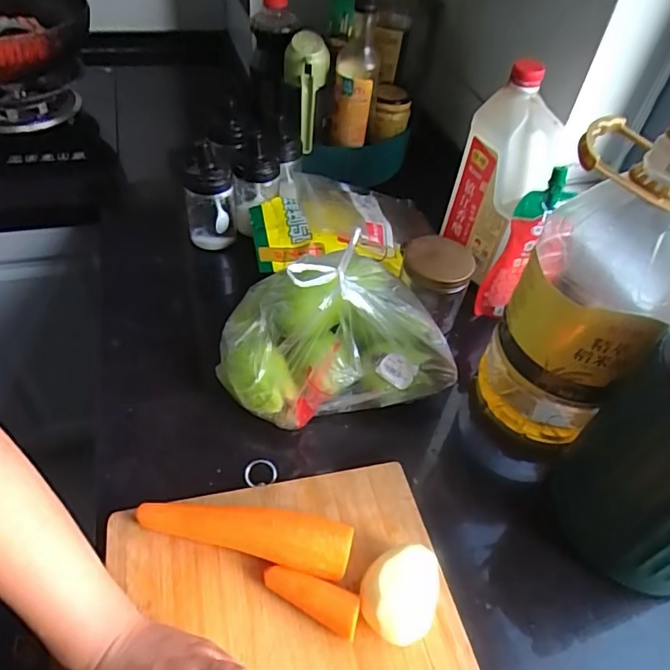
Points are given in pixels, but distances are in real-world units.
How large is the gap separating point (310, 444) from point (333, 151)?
441mm

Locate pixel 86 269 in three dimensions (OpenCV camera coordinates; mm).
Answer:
(-385, -101, 831)

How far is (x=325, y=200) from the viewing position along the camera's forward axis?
0.718 m

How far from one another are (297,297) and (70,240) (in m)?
0.470

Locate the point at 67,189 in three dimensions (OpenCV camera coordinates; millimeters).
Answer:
(-385, -210, 770)

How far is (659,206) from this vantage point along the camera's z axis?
1.367 ft

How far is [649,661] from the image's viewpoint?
0.449 meters

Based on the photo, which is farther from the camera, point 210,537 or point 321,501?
point 321,501

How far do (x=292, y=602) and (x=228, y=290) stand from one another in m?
0.481

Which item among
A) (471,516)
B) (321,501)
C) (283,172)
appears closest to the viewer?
(321,501)

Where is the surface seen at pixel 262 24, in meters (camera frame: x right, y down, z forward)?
(-0.108, -0.462, 0.798)

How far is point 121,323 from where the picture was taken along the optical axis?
0.598 m

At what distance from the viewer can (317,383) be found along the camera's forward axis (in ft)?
1.667

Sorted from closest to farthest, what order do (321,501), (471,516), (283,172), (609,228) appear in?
(609,228)
(321,501)
(471,516)
(283,172)

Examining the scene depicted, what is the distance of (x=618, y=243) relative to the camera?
43.1cm

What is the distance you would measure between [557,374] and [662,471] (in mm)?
131

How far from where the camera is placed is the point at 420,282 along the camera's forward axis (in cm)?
63.0

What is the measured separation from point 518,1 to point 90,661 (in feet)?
3.558

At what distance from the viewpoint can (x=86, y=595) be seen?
1.152 ft

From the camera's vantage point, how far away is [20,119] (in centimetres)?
85.0

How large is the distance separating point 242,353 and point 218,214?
240mm

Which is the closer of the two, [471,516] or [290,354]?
[290,354]

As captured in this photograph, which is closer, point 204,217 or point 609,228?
point 609,228
